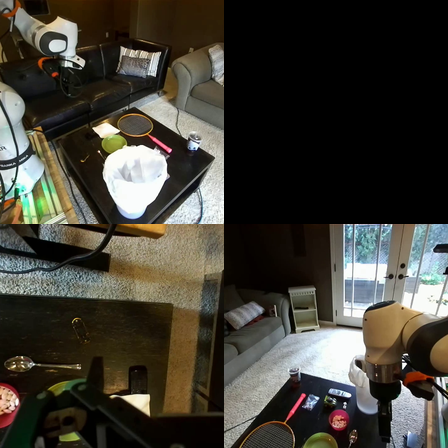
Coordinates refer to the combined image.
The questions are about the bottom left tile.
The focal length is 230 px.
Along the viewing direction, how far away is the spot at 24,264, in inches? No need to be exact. Roughly 38 inches.
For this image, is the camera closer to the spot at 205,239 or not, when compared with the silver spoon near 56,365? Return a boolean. false
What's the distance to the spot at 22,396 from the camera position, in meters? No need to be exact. Close to 0.65 meters.
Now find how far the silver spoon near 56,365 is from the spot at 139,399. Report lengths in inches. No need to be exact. Around 10 inches.
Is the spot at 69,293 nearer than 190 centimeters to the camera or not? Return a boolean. true
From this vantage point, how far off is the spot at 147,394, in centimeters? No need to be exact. 68 centimeters or so.
